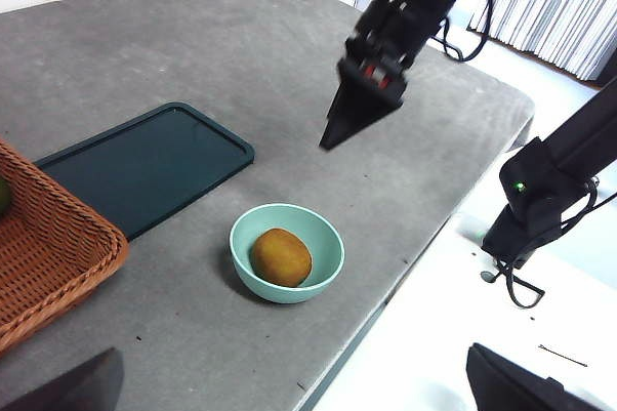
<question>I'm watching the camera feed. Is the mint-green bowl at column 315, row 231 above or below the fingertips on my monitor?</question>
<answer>above</answer>
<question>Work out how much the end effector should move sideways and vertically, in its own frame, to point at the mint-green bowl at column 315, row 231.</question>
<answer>right: 0.020 m; down: 0.095 m</answer>
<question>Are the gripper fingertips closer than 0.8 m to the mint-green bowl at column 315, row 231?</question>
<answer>yes</answer>
